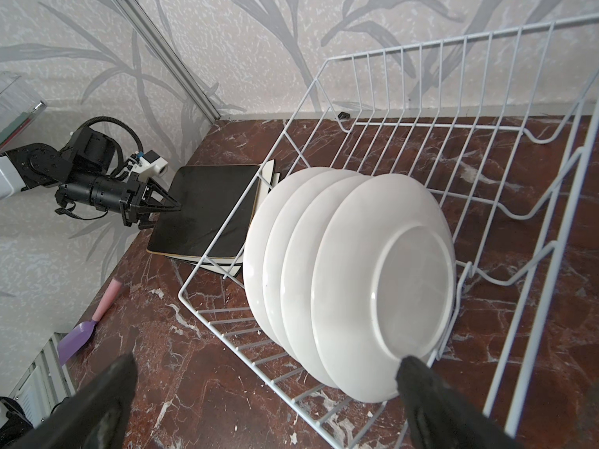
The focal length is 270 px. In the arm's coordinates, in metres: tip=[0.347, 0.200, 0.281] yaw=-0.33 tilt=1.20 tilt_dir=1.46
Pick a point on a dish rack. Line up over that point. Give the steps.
Dish rack: at (454, 144)
Where the gripper would land: (382, 413)
Error right in the image ≈ 0.185 m
Error up in the image ≈ 0.303 m
Image right, in the arm's axes = (cos(yaw), sin(yaw)) = (cos(-0.33), sin(-0.33)) = (0.946, -0.324)
Image up, in the arm's axes = (-sin(yaw), cos(yaw)) = (0.324, 0.946)
Move = error right × image right + error up × image up = 0.185 × (0.946, -0.324) + 0.303 × (0.324, 0.946) = (0.273, 0.227) m
Target = tip + move = (0.347, 0.200) + (0.273, 0.227) = (0.620, 0.427) m
Distance to move = √(0.273² + 0.227²) = 0.355 m
Lined up before the move (within 0.02 m)? 0.355 ≥ 0.02, so no
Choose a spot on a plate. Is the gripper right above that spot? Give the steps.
Plate: at (383, 278)
Where the gripper would land: (382, 413)
Error right in the image ≈ 0.042 m
Error up in the image ≈ 0.072 m
Image right, in the arm's axes = (cos(yaw), sin(yaw)) = (cos(-0.33), sin(-0.33)) = (0.946, -0.324)
Image up, in the arm's axes = (-sin(yaw), cos(yaw)) = (0.324, 0.946)
Move = error right × image right + error up × image up = 0.042 × (0.946, -0.324) + 0.072 × (0.324, 0.946) = (0.063, 0.055) m
Target = tip + move = (0.347, 0.200) + (0.063, 0.055) = (0.410, 0.255) m
Distance to move = √(0.063² + 0.055²) = 0.084 m
Lined up (within 0.02 m)? 0.084 ≥ 0.02, so no
